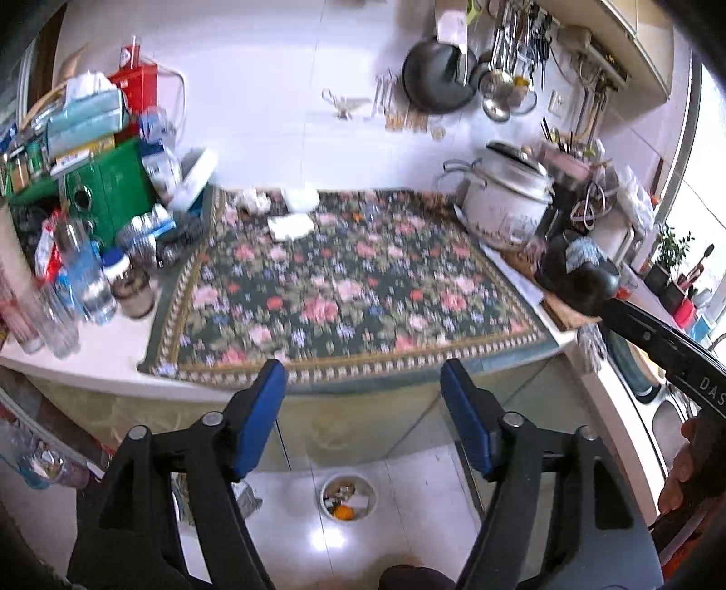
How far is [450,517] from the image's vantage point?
756 mm

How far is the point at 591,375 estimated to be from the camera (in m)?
0.430

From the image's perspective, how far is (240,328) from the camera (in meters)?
0.381

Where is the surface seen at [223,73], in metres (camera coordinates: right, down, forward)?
(-0.315, -0.497, 0.424)

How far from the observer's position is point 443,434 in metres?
0.803

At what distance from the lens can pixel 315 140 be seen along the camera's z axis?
611mm

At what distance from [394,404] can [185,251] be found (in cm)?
47.1

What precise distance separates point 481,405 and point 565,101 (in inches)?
42.96

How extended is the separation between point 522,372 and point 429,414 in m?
0.246

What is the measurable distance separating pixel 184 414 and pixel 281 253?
0.354m

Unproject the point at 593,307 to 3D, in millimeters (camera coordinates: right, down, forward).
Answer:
(565, 37, 511)

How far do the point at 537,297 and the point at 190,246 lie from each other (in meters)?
0.727

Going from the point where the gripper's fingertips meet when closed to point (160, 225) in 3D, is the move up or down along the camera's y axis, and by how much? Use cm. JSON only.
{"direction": "up", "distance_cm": 16.3}

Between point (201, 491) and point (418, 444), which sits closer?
point (201, 491)

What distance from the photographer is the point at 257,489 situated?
747mm

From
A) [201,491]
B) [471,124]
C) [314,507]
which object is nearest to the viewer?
[201,491]

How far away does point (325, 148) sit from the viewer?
0.630 meters

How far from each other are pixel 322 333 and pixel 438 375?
18.4cm

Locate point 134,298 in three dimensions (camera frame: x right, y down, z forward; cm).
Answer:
(-35.0, 0.9, 32.2)

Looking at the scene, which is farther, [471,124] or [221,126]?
[471,124]

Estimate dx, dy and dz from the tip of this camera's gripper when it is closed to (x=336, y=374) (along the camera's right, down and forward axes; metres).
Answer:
(-0.034, 0.074, 0.228)

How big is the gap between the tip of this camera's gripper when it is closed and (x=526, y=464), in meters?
0.089

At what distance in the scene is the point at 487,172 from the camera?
61.6 cm

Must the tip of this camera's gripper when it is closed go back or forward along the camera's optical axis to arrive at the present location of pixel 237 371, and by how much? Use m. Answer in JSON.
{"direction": "forward", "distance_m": 0.200}

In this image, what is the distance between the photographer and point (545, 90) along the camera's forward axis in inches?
22.22

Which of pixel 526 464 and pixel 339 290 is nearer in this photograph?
pixel 526 464

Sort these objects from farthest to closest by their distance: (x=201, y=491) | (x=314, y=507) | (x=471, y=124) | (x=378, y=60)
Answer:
(x=314, y=507) > (x=471, y=124) > (x=378, y=60) > (x=201, y=491)
